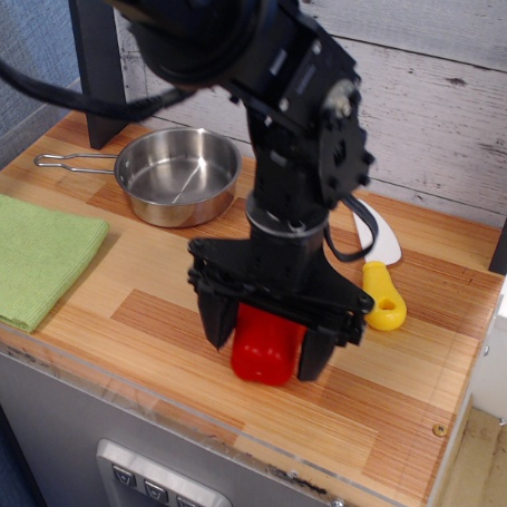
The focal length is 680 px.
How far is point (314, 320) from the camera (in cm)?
35.5
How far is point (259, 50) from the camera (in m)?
0.199
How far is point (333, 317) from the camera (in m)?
0.348
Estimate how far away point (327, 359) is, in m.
0.361
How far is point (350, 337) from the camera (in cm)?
35.4
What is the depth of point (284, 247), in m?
0.324
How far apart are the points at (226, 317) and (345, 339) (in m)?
0.071
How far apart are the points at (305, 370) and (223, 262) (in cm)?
7.7
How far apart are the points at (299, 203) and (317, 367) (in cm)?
10.9
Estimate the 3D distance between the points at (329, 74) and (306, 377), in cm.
18.6
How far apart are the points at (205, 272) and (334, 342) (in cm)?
7.9
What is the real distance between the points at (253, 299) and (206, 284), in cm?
2.7
